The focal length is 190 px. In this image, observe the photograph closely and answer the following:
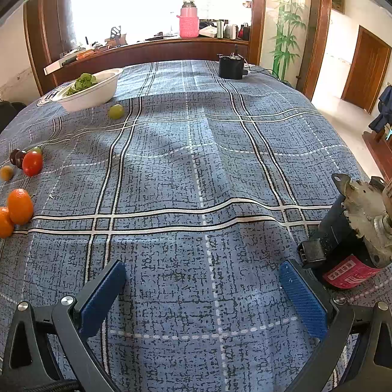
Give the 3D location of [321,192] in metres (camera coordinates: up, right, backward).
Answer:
(0.004, 0.118, -0.148)

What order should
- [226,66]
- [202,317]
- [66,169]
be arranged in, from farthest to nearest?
[226,66] → [66,169] → [202,317]

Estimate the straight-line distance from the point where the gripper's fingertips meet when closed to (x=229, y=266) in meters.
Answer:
0.02

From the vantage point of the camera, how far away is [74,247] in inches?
4.71

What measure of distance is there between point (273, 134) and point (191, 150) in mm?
106

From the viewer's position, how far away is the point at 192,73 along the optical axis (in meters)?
0.39

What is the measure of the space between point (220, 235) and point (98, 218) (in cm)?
9.7

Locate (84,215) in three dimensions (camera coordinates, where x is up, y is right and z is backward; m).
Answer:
(-0.015, -0.096, -0.138)

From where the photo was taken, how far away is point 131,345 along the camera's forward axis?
0.08m

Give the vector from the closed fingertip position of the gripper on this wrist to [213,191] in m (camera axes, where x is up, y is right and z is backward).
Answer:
(0.048, 0.009, -0.018)

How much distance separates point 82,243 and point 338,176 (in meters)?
0.18

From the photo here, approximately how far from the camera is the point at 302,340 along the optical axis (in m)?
0.07

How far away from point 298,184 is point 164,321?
15.6 centimetres

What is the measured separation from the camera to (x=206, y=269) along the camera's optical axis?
0.11m

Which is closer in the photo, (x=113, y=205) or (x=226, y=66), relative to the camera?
(x=113, y=205)

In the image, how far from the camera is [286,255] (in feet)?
0.36

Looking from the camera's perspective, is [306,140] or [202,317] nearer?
[202,317]

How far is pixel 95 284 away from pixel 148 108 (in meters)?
0.26

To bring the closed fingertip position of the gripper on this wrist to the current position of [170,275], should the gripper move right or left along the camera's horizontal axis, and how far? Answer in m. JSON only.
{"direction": "left", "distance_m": 0.022}

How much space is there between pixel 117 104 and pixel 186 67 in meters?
0.30

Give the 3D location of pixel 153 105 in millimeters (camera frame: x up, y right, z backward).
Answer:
(140, -66, -259)

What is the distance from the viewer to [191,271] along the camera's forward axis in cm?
11.0

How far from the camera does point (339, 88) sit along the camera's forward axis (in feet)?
8.26

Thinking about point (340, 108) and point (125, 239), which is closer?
point (125, 239)

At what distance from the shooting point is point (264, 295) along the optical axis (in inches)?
3.75

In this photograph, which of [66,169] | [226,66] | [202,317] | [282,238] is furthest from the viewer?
[226,66]

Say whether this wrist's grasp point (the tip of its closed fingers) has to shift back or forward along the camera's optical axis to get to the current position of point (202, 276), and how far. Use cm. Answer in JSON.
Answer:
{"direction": "back", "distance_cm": 1.9}
